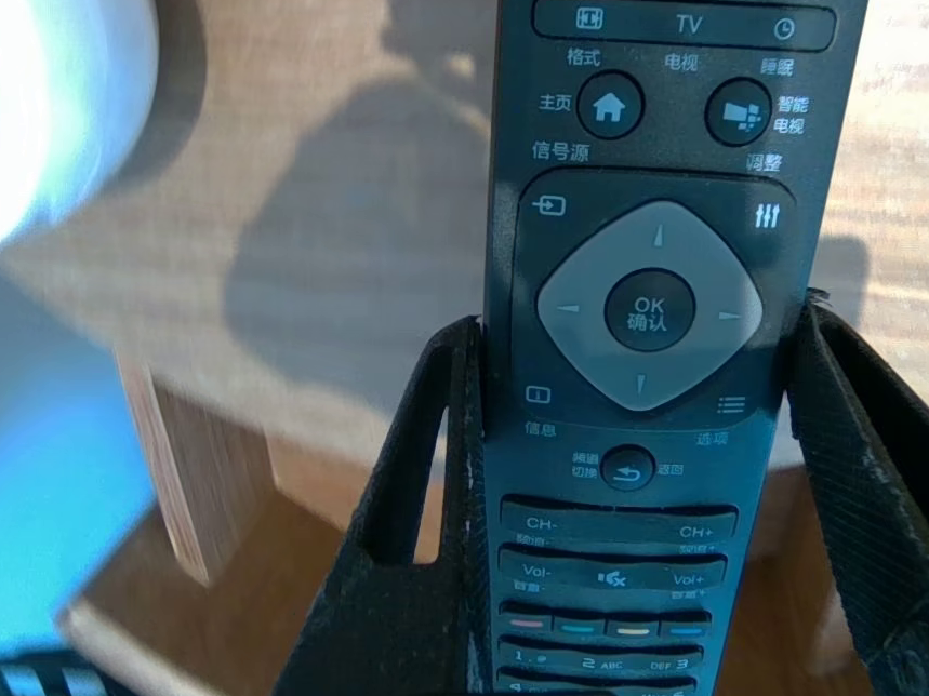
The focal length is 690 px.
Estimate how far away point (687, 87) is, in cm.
9.2
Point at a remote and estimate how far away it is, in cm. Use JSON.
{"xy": [678, 27], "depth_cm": 9.0}
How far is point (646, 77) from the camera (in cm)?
9.3
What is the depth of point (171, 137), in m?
0.178
